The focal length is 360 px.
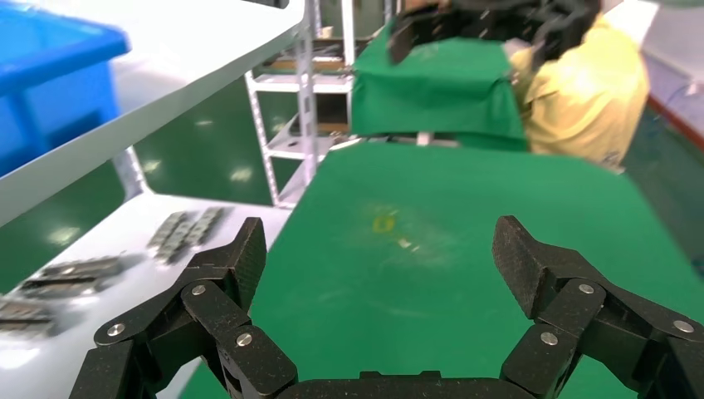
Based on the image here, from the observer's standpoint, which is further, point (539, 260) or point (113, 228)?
point (113, 228)

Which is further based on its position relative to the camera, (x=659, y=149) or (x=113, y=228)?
(x=659, y=149)

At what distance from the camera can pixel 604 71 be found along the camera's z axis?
1305 millimetres

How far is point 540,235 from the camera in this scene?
22.71 inches

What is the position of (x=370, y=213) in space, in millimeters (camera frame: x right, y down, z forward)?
(31, 16, 627)

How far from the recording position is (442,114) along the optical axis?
1471mm

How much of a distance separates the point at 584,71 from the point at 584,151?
1.036ft

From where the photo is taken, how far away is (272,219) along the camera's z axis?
822 millimetres

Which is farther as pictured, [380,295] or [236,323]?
[380,295]

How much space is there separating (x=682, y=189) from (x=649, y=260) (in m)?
2.509

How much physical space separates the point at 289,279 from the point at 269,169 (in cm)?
162.6

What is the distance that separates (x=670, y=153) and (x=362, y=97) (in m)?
2.695

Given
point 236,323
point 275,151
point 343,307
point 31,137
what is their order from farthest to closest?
1. point 275,151
2. point 343,307
3. point 31,137
4. point 236,323

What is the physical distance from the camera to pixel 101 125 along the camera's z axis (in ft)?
0.893

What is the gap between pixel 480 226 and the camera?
1.963 feet

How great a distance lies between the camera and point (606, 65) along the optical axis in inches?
51.60

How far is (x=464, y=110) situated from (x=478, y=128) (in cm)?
9.5

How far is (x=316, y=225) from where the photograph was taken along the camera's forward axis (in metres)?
0.601

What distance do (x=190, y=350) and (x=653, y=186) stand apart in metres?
3.067

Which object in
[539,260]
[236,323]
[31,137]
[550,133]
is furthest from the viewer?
[550,133]

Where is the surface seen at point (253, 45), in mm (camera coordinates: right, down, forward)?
(-128, -204, 464)

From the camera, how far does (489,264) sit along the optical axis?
528 millimetres

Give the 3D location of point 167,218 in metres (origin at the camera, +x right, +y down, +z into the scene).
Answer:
(-0.418, 0.032, 0.809)
